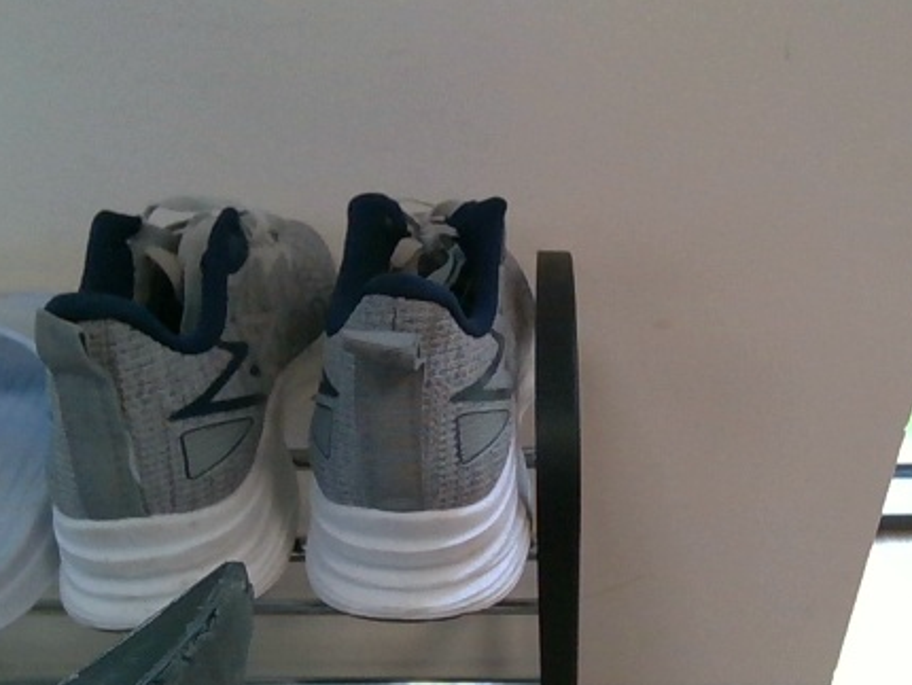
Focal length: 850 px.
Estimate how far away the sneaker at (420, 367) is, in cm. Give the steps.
Real span: about 14.6 cm
Opposite edges: (416, 618), (423, 220)
Apparent span = sqrt((423 - 416)^2 + (618 - 220)^2) = 398 px
Distance = focal length * real span / apparent span = 850 * 14.6 / 398 = 31.2 cm
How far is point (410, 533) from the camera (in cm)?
29.2
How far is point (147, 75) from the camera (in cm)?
43.0
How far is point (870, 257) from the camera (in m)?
0.49
